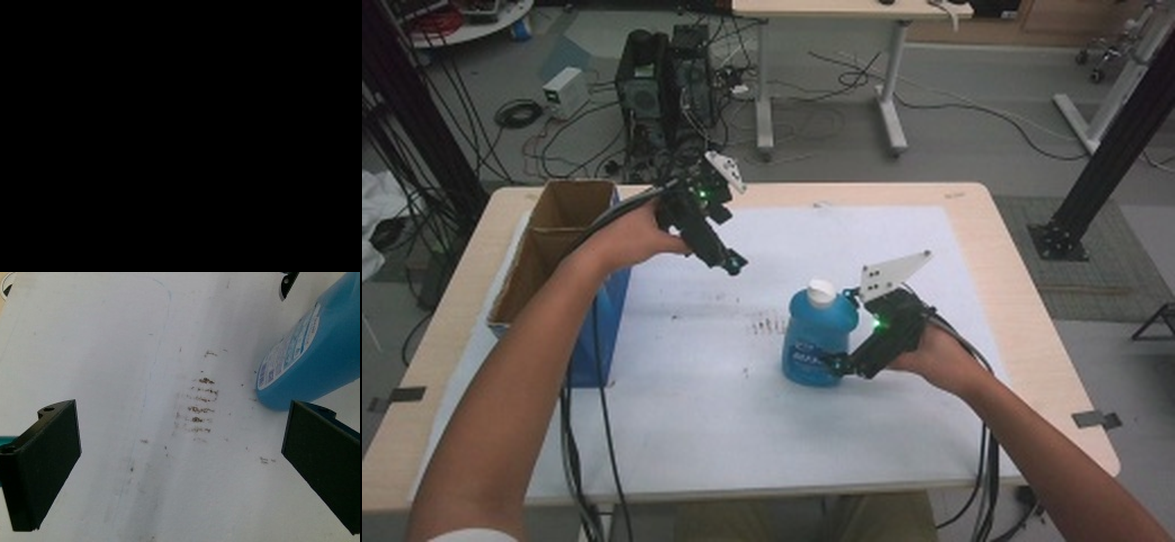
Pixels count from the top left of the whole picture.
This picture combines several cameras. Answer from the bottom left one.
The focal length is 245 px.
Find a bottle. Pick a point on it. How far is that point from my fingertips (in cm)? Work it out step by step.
Where the fingertips would meet: pixel (180, 423), depth ≈ 11.4 cm
Bottle: pixel (327, 340), depth ≈ 14.9 cm
Forward = object depth - fingertip depth = 14.9 - 11.4 = 3.5 cm
Right of the fingertips ≈ 9.4 cm
Down from the fingertips ≈ -4.9 cm
Total distance = √(forward² + right² + down²) = √(3.5² + 9.4² + (-4.9)²) = 11.2 cm
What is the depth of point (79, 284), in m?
0.304
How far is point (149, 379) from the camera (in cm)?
27.4
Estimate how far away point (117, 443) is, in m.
0.259
